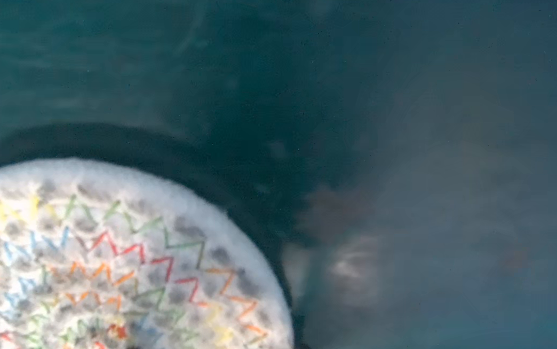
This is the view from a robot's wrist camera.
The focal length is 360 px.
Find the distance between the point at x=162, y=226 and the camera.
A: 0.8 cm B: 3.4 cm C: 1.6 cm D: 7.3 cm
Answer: D
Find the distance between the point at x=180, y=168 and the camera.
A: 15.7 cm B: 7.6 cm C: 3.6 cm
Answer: B
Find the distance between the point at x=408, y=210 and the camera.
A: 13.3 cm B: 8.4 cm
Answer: B
